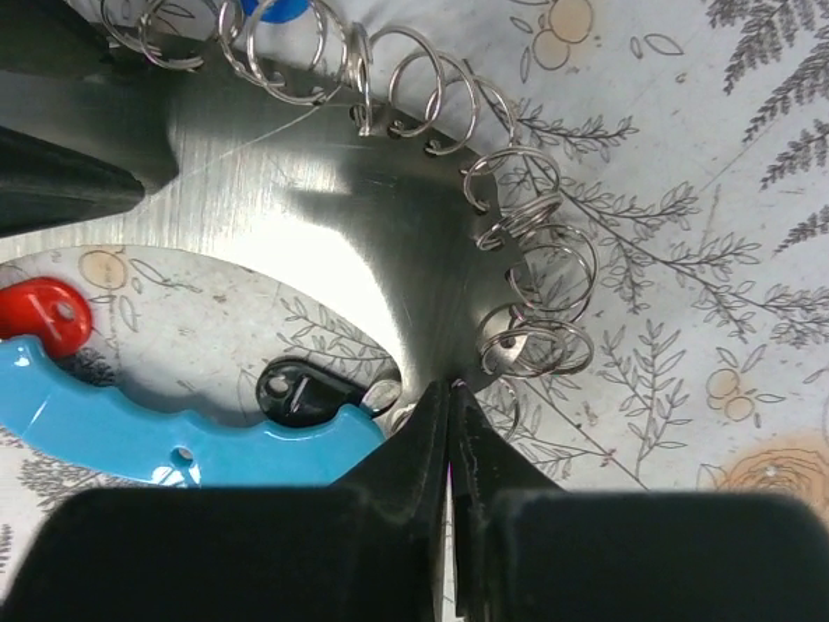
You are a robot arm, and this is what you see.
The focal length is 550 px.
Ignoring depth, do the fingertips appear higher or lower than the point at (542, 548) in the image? Higher.
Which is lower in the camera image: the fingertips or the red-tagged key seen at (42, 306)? The fingertips.
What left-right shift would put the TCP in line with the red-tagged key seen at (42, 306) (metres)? Left: 0.113 metres.
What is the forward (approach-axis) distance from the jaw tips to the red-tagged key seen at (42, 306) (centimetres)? Approximately 1.9 centimetres.
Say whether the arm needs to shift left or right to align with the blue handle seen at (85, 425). Left.
